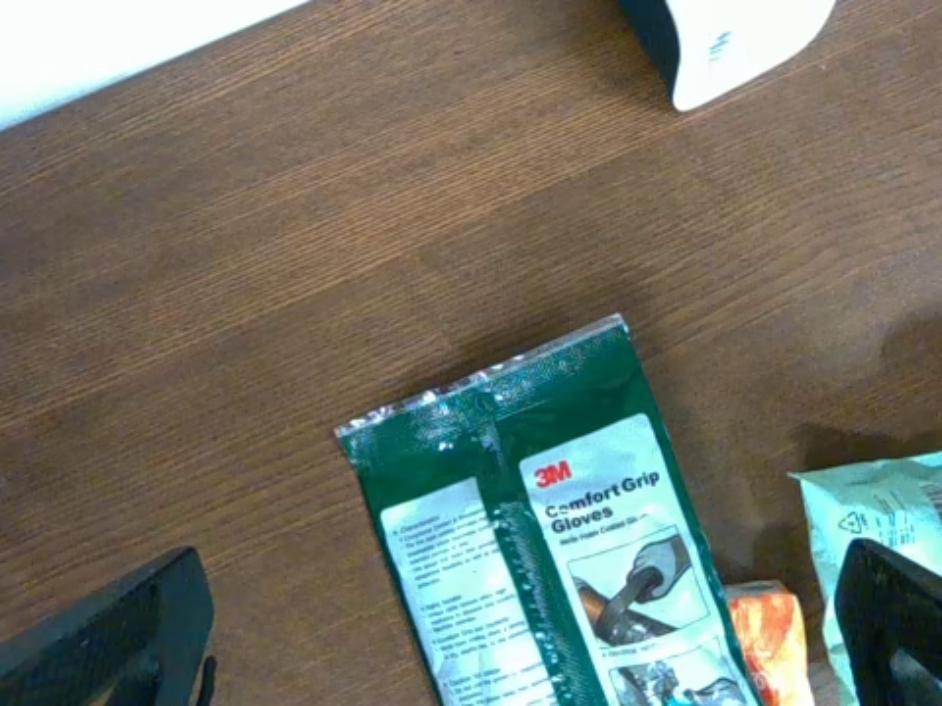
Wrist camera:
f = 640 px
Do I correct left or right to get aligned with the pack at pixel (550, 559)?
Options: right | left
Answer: right
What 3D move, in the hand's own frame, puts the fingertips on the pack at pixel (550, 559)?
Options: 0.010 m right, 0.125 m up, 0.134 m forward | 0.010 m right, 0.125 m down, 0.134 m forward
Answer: 0.010 m right, 0.125 m down, 0.134 m forward
